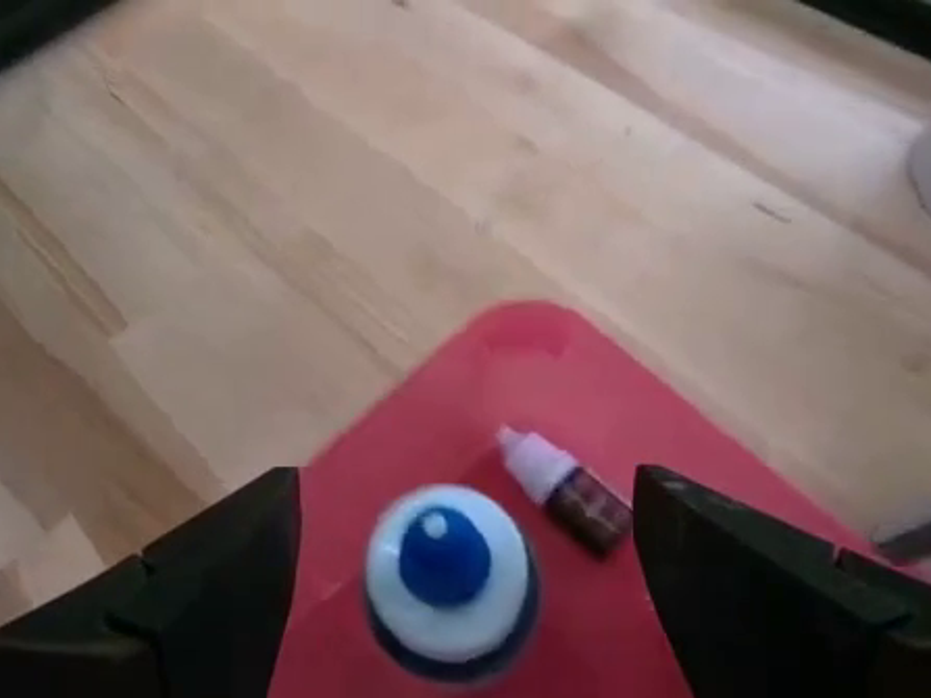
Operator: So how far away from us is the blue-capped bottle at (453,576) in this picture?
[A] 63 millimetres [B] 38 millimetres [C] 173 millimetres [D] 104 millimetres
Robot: D
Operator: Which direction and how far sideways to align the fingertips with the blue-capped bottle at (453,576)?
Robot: Left 4 millimetres
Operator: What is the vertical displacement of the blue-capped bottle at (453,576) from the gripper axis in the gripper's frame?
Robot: Down 10 millimetres
